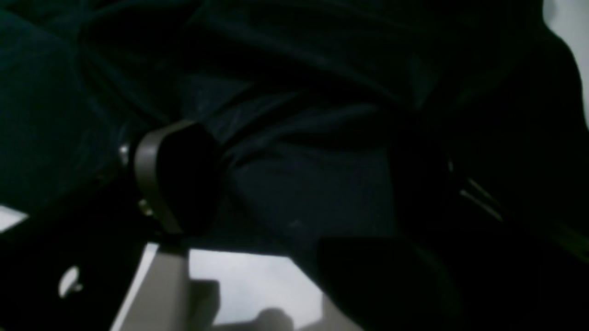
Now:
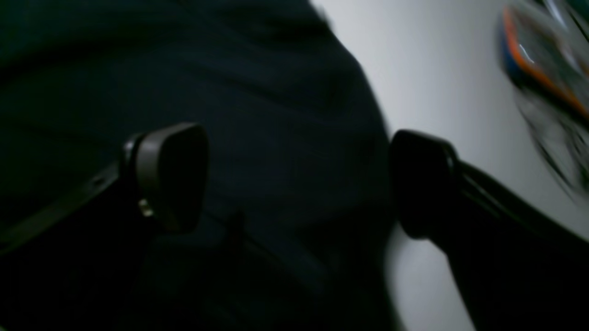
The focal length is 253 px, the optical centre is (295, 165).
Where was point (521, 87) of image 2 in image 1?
out of view
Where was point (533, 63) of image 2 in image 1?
out of view
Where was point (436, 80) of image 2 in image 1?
out of view
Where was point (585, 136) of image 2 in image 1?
out of view
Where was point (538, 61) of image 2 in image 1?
out of view
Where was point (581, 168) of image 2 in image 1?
out of view
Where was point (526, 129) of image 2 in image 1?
out of view
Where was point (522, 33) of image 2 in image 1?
out of view
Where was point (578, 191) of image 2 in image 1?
out of view
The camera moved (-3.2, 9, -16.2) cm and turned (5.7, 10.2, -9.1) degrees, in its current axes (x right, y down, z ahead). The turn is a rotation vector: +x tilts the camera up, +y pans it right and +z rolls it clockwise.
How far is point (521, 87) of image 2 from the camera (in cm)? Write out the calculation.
In image 1: out of view, so can't triangulate
Depth: about 34.3 cm
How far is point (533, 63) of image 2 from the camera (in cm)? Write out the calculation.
In image 1: out of view, so can't triangulate
Depth: about 32.1 cm
